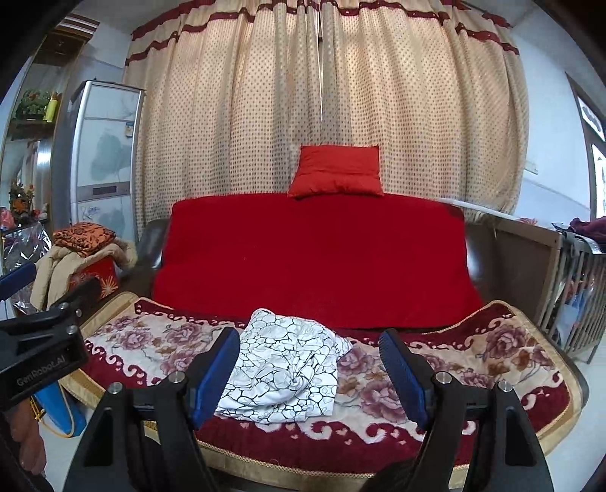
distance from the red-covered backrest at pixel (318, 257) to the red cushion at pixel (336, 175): 373 millimetres
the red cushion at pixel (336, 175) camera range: 930 millimetres
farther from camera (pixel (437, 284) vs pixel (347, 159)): Pixel (347, 159)
